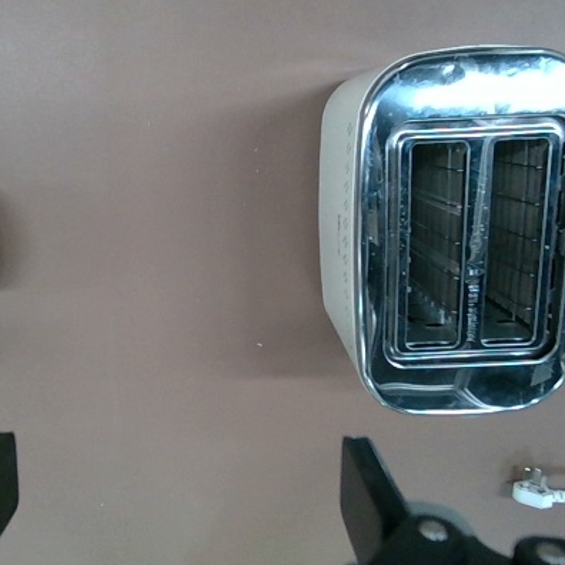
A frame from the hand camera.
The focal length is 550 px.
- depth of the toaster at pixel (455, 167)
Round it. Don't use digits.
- thirty-six centimetres
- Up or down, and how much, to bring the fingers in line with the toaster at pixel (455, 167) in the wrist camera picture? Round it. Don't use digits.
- up by nine centimetres
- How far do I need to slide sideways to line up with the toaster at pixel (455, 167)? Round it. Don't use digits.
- right by seventeen centimetres
